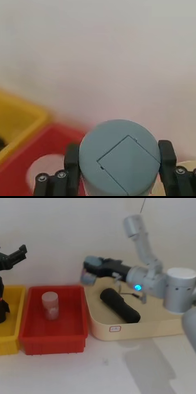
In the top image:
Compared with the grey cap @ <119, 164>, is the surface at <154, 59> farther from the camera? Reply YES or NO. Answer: YES
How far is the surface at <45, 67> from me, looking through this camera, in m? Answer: 0.387
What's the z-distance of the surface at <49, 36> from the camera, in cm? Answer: 34.4
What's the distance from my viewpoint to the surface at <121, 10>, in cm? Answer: 25.9
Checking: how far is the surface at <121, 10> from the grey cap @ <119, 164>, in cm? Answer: 15.9
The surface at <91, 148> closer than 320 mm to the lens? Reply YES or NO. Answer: YES
